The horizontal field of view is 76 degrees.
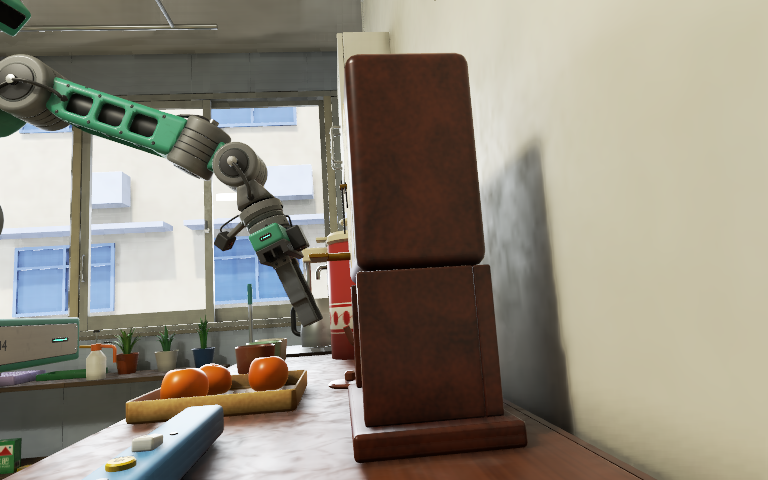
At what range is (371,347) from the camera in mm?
386

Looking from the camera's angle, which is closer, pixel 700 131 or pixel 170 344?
pixel 700 131

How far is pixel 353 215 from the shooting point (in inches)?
16.13

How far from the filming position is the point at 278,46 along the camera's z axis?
3283 mm

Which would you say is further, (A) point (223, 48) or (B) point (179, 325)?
(A) point (223, 48)

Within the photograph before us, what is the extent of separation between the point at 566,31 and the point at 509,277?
26.5 centimetres

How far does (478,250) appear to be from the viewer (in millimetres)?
406

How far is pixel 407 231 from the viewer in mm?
402

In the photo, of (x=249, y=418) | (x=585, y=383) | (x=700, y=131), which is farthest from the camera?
(x=249, y=418)

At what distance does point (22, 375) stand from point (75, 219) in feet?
3.14

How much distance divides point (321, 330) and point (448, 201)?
1.21 m

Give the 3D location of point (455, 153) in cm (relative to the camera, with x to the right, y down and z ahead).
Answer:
(6.0, -7.3, 41.5)

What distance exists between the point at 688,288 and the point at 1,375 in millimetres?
3352

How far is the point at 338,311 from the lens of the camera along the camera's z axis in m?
1.15

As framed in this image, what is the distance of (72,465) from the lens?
402 mm

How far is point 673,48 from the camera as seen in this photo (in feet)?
0.90

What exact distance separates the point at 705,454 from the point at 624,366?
0.08 meters

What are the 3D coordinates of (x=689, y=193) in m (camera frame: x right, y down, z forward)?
(0.166, -0.025, 0.269)

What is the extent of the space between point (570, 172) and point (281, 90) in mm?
3176

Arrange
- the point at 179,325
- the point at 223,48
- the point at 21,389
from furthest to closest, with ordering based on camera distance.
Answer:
1. the point at 223,48
2. the point at 179,325
3. the point at 21,389

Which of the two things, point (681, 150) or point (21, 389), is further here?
point (21, 389)

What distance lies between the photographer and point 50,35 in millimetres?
2993

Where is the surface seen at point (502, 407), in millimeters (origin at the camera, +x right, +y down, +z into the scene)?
(93, 132, 389)
